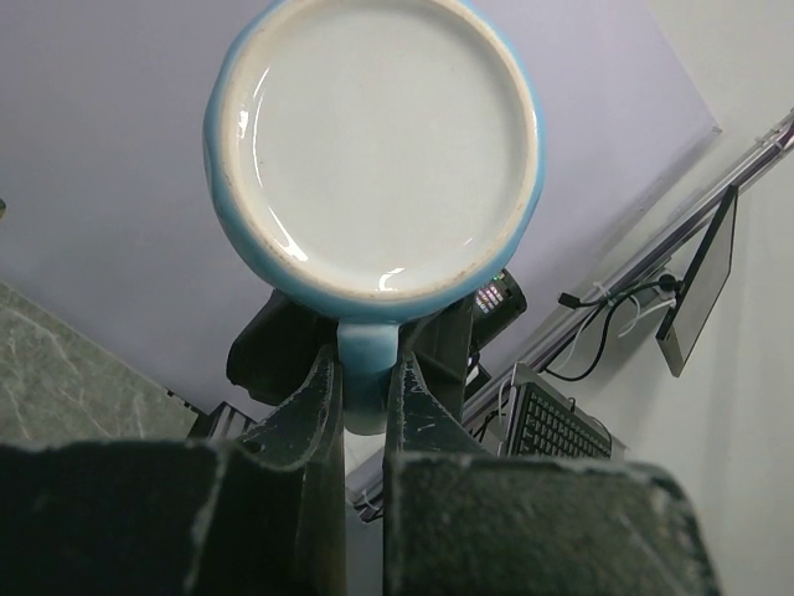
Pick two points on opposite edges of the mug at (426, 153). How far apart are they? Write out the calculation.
Actual size ≈ 7.8 cm
Edge pixels: (249, 266), (529, 88)
Size in pixels = √((529 − 249)² + (266 − 88)²) = 332 px
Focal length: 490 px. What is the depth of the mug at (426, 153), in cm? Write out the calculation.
Distance from the camera = focal length × actual size / size in pixels = 490 × 7.8 / 332 = 11.5 cm
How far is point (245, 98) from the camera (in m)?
0.106
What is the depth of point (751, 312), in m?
0.888
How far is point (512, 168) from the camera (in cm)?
11.4
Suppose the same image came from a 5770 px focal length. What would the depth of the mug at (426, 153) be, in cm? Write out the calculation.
Distance from the camera = focal length × actual size / size in pixels = 5770 × 7.8 / 332 = 135.6 cm
